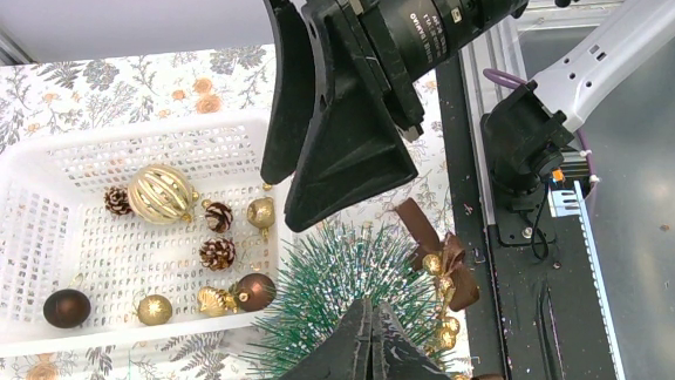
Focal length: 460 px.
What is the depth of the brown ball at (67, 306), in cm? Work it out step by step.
Actual size ≈ 4.6 cm
Opposite edges: (67, 289), (67, 327)
Apparent size = 327 - 289 = 38 px
Depth = focal length * actual size / apparent size = 460 * 4.6 / 38 = 55.7 cm
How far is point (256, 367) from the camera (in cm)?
54.1
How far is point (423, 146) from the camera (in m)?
0.644
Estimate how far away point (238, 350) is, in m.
0.552
